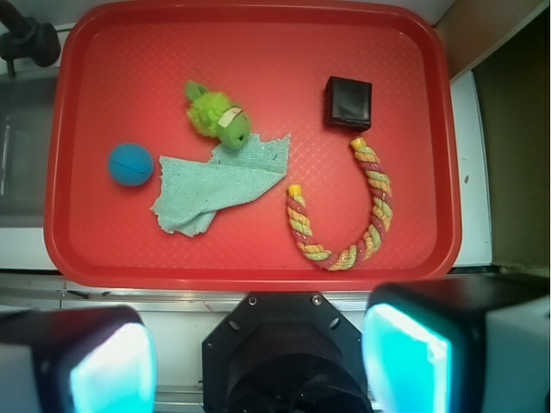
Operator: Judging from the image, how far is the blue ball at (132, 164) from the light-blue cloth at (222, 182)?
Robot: About 8.2 cm.
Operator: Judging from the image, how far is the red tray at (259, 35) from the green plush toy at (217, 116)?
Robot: About 11.5 cm.
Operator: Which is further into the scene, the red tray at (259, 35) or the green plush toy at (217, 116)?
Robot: The red tray.
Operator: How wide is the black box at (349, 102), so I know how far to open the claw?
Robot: About 4.3 cm.
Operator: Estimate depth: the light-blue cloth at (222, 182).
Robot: About 26.4 cm.
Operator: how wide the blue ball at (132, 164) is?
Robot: About 3.9 cm.
